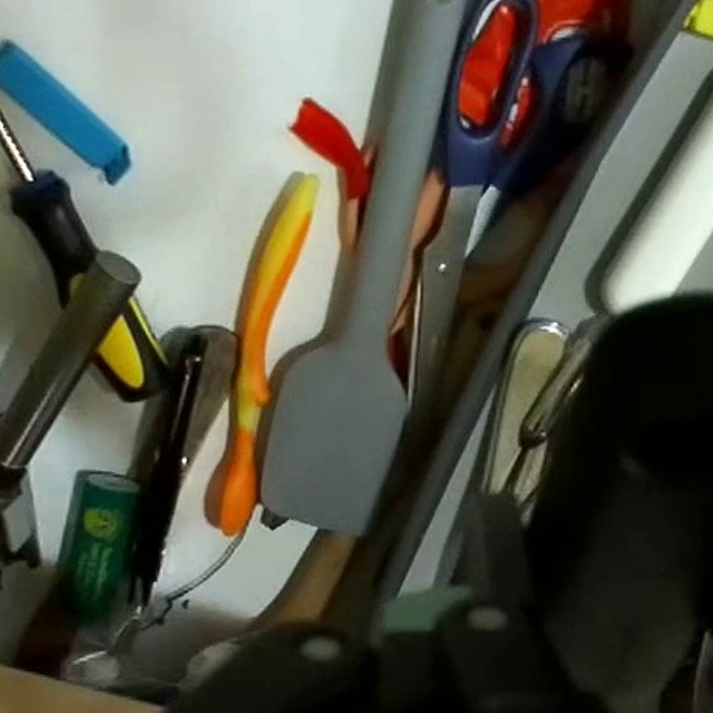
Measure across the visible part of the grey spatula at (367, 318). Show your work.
Real size ≈ 22.1 cm
Endpoints: (304, 521), (462, 14)
Size in pixels = sqrt((462 - 304)^2 + (521 - 14)^2) = 531 px
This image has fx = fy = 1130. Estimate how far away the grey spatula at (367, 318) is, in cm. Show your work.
Distance = focal length * real size / size in pixels = 1130 * 22.1 / 531 = 47.0 cm
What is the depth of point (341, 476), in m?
0.498
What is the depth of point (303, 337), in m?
0.484
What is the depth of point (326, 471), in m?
0.497
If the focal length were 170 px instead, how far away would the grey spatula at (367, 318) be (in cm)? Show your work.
Distance = focal length * real size / size in pixels = 170 * 22.1 / 531 = 7.1 cm
